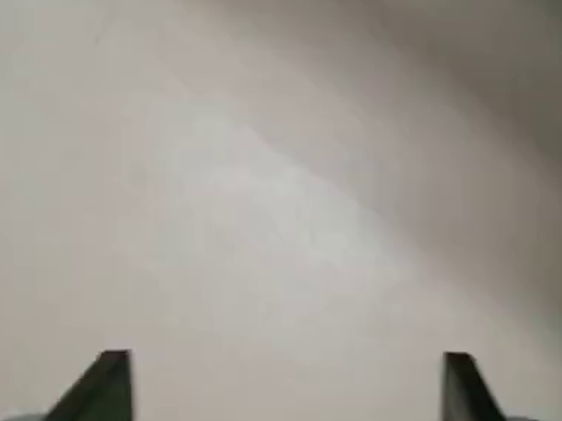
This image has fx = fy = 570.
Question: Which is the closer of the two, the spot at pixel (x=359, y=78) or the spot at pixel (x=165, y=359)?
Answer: The spot at pixel (x=359, y=78), it seems.

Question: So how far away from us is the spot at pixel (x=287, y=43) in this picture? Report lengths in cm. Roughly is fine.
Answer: Close to 43 cm.

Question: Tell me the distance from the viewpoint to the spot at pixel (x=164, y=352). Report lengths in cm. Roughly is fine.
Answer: Looks like 52 cm.

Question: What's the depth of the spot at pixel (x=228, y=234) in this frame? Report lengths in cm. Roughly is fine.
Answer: That's 48 cm.

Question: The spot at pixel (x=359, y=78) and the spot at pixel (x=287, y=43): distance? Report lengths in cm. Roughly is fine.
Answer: Estimated: 6 cm.

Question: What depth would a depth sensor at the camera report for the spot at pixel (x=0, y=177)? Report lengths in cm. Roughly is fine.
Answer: Maybe 46 cm.

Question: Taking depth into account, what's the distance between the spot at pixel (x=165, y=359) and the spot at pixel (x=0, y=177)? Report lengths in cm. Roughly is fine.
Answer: Close to 21 cm.

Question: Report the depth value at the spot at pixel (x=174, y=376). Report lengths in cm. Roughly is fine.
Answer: That's 53 cm.

